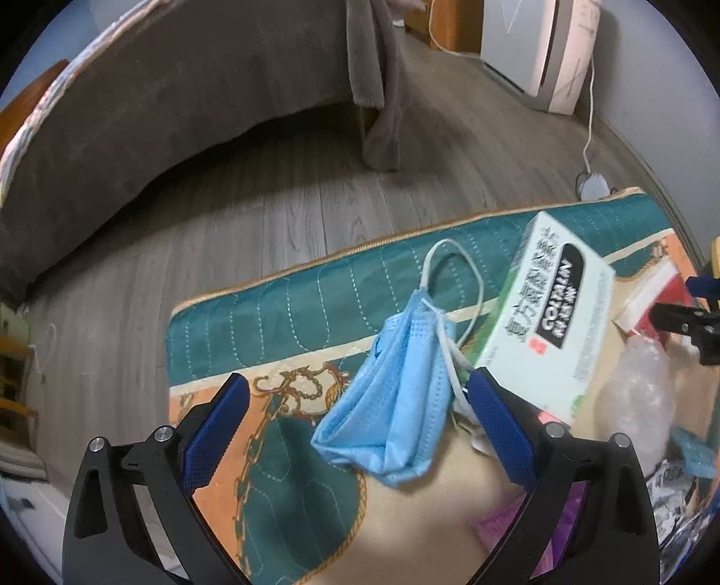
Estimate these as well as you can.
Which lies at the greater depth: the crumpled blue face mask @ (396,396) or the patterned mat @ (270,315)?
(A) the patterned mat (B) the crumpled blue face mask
(A)
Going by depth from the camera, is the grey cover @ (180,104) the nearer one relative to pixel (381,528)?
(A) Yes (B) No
(B)
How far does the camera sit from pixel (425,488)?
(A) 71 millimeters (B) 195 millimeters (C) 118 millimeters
(C)
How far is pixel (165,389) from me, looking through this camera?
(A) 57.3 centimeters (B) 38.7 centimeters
(B)
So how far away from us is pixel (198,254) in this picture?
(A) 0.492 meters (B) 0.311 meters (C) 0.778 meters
(A)
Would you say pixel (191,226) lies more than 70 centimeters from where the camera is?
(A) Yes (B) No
(B)
